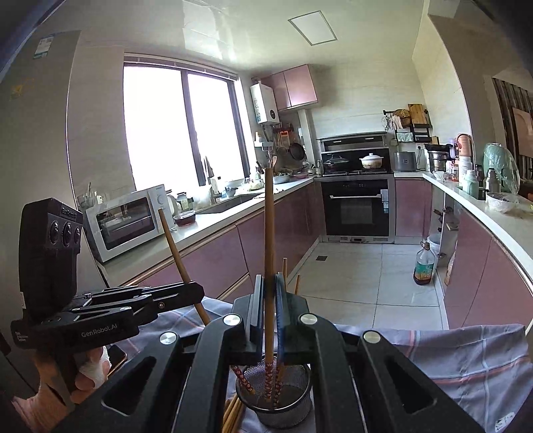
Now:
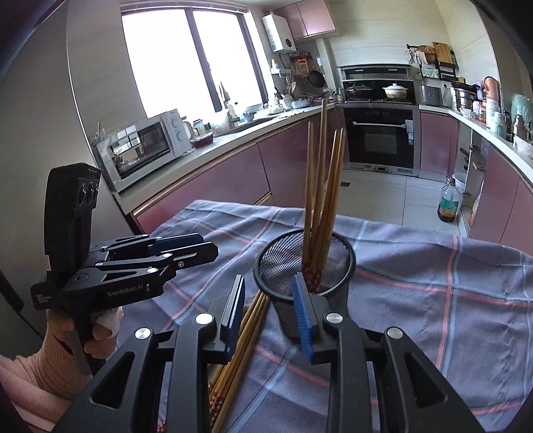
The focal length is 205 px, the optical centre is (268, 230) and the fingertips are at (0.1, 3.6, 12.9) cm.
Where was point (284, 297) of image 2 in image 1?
[257, 407]
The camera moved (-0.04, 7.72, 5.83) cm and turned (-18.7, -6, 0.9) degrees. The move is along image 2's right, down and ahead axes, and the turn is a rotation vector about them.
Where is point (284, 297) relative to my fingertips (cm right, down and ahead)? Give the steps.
In image 1: (257, 407)
Lens distortion: too large to triangulate
Depth: about 14.6 cm
Right of the camera = (x - centre x) * depth / focal length = (284 - 268) * 14.6 / 205 = 1.1 cm
Down from the camera = (y - centre y) * depth / focal length = (297 - 230) * 14.6 / 205 = 4.8 cm
From the fingertips = (right, down, depth) - fingertips = (1.1, 4.8, 14.6) - (0.1, 3.6, 12.9) = (1.0, 1.2, 1.7) cm
Between the fingers? maybe
